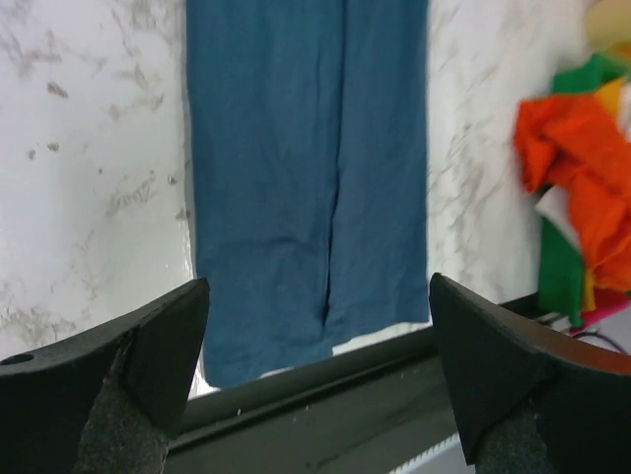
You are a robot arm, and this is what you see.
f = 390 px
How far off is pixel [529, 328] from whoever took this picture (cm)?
9.3 cm.
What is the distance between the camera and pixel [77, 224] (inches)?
9.4 in.
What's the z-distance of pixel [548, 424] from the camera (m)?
0.071 m.
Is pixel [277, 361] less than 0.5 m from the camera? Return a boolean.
True
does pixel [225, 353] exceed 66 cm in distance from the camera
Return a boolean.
False
